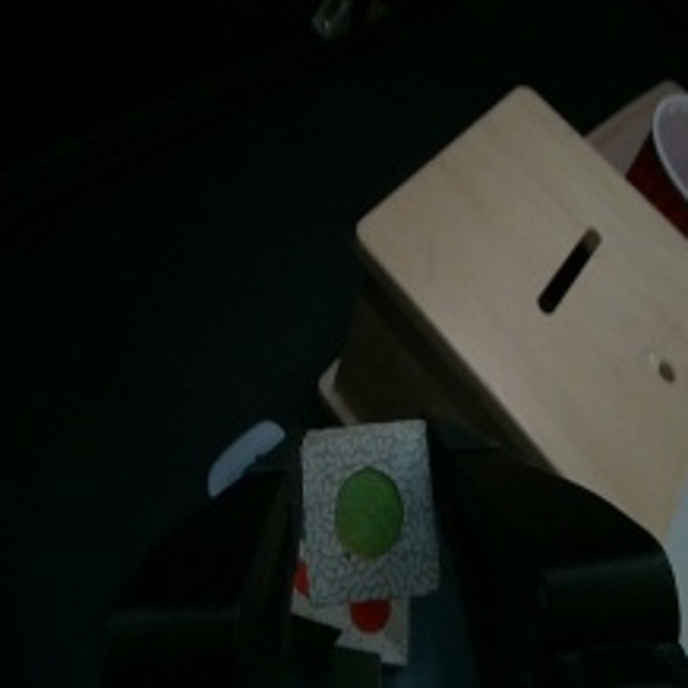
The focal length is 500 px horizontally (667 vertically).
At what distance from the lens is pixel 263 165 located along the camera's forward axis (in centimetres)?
35.6

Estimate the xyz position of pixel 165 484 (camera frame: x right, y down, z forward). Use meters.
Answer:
(-0.092, 0.054, 0.255)

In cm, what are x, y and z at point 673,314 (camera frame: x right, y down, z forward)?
(15.2, -1.0, 22.3)

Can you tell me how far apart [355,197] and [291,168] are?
4.8 cm

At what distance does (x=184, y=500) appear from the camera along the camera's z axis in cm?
25.4

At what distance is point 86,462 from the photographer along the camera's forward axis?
25.2 cm

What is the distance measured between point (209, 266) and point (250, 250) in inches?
1.08

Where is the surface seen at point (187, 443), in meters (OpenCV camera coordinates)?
(-0.084, 0.040, 0.266)

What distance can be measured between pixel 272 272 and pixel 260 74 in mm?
137

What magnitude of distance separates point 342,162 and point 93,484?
234 mm

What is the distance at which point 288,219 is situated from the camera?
0.34 meters

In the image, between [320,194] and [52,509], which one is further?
[320,194]

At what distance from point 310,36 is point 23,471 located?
0.32m

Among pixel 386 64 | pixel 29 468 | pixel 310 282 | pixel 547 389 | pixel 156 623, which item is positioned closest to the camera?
pixel 156 623

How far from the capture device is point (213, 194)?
0.34 m

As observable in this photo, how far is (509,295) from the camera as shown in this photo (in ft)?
0.68

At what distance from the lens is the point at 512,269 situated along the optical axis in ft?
0.70

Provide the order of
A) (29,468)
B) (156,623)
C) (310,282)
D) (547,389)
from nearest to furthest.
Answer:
1. (156,623)
2. (547,389)
3. (29,468)
4. (310,282)

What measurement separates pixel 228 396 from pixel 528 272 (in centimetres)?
16.6

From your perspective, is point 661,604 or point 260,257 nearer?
point 661,604

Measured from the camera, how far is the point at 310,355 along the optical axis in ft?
0.99

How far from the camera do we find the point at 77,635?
0.22 meters

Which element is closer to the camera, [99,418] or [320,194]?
[99,418]
